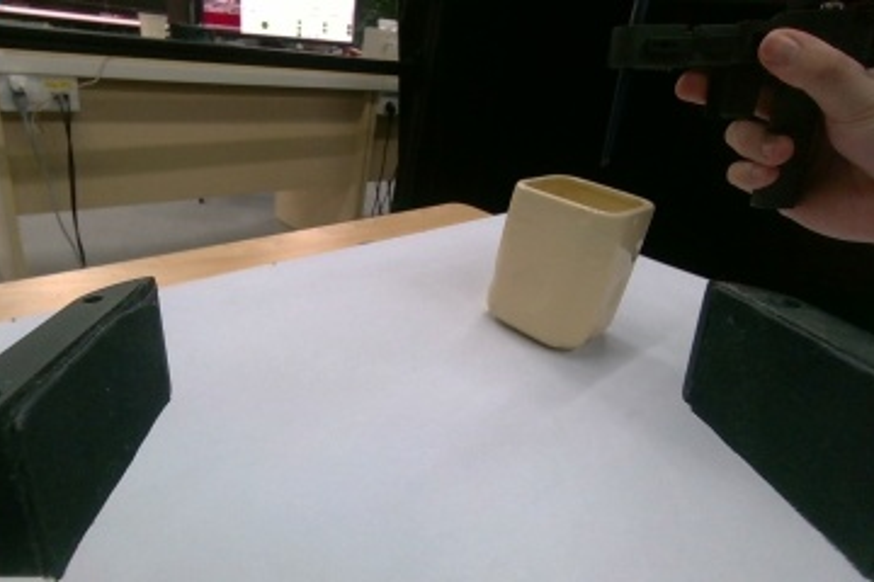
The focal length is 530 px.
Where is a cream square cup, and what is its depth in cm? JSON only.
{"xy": [576, 224], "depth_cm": 35.3}
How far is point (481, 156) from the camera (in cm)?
152.6
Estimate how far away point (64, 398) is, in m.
0.065
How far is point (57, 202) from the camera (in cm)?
142.0
